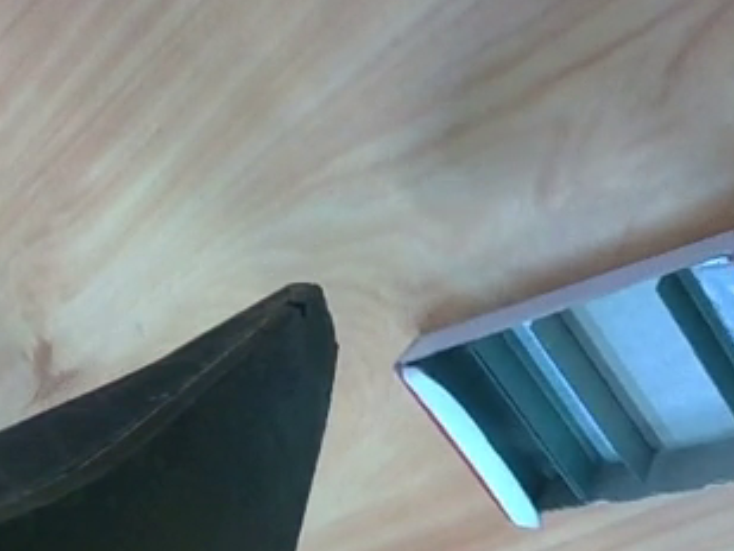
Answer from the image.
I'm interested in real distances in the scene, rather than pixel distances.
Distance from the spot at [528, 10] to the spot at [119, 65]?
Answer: about 7.8 cm
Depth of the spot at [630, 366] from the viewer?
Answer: about 15.8 cm
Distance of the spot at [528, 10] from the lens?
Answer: about 13.8 cm
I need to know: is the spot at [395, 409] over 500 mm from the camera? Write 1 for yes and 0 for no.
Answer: 0
